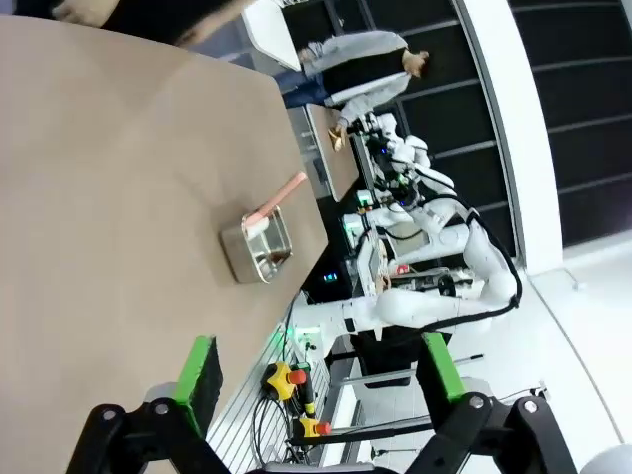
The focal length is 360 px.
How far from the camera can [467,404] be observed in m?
0.092

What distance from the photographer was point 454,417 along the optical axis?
88mm

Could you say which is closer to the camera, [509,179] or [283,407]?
[283,407]

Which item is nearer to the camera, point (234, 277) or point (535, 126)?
point (234, 277)

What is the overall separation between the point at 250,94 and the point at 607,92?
169.51 inches

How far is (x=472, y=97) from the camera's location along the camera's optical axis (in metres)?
3.680

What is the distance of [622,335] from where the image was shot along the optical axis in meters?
2.423

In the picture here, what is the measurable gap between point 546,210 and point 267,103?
12.742 feet

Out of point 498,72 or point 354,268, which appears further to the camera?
point 498,72

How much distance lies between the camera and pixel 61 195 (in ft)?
1.041

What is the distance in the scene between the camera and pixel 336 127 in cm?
254.7

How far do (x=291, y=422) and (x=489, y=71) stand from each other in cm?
388.2

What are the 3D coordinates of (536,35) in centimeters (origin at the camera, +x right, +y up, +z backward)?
(243.2, 223.5, -304.5)

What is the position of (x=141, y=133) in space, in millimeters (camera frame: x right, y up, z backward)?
(-248, 148, -463)

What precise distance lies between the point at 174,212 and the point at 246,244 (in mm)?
134

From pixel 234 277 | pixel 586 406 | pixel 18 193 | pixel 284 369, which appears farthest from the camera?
pixel 586 406

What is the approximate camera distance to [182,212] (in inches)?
20.62

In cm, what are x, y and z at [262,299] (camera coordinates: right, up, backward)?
(-10.5, -12.3, -70.3)

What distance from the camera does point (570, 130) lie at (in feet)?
10.791

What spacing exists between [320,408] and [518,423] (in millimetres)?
1255

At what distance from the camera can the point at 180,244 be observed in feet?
1.651

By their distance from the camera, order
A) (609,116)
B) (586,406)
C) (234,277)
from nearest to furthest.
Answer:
(234,277), (586,406), (609,116)

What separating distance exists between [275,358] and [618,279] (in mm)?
3980
